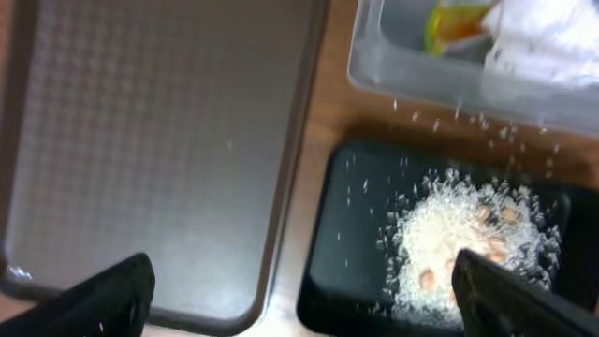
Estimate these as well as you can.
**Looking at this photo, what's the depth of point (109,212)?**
Its depth is about 0.317 m.

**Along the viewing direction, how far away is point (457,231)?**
Estimated at 0.309 m.

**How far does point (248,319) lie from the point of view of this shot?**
That's 0.319 m.

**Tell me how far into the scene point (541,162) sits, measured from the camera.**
0.307 m or so.

